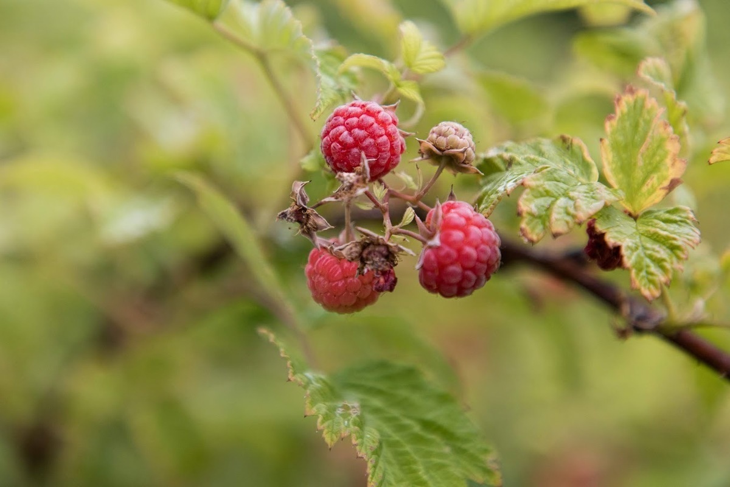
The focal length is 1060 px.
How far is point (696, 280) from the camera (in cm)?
24.1
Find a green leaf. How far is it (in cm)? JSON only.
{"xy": [236, 234], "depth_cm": 23.8}
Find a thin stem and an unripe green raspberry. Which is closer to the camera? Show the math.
Thin stem: pixel (271, 81), depth ≈ 24.9 cm
Unripe green raspberry: pixel (449, 147), depth ≈ 19.7 cm
Comparison: 19.7 < 24.9
Closer to the camera: unripe green raspberry
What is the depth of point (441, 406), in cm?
23.0
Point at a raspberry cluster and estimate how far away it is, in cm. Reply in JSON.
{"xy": [373, 252], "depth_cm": 19.0}
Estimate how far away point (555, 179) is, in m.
0.201
